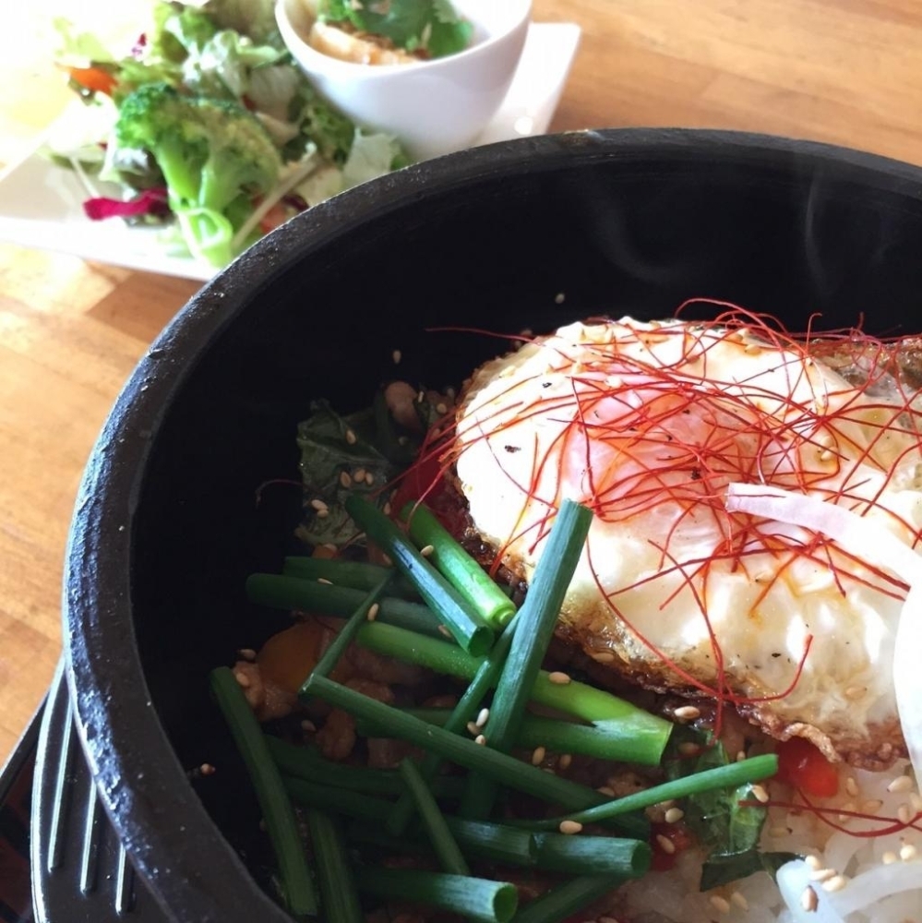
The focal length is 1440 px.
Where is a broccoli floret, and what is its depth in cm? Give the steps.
Position in the image: (202, 161)
Edge pixels: (150, 85), (243, 221)
Apparent size = √((243 - 150)² + (221 - 85)²) = 165 px
Physical size ≈ 4.0 cm
Distance from the camera = focal length × physical size / apparent size = 1440 × 4.0 / 165 = 34.9 cm
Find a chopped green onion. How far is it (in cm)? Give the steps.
Position in the image: (468, 753)
Edge pixels: (305, 684), (648, 831)
Apparent size = √((648 - 305)² + (831 - 684)²) = 373 px
Physical size ≈ 5.9 cm
Distance from the camera = focal length × physical size / apparent size = 1440 × 5.9 / 373 = 22.8 cm
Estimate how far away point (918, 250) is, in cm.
26.9
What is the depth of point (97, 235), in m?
0.345
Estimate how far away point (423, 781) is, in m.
0.228
